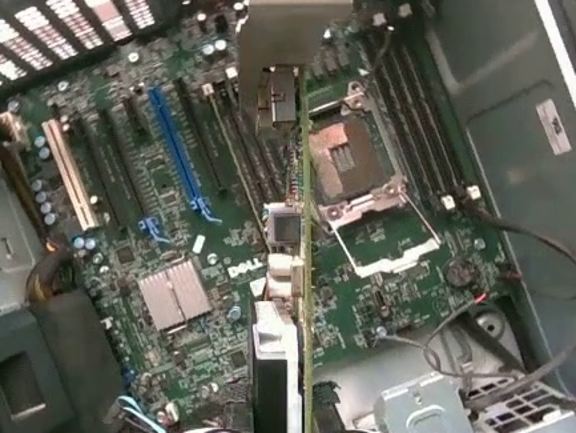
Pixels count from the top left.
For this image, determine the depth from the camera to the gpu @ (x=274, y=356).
12.5 cm
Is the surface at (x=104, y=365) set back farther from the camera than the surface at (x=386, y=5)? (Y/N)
N
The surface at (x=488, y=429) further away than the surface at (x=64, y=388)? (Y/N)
Y
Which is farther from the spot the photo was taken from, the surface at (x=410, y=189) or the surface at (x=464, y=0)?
the surface at (x=410, y=189)
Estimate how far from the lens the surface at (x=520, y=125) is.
34.0 cm
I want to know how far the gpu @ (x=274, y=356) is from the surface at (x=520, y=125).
27.6 cm
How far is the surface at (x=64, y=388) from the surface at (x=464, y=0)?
34.1 cm
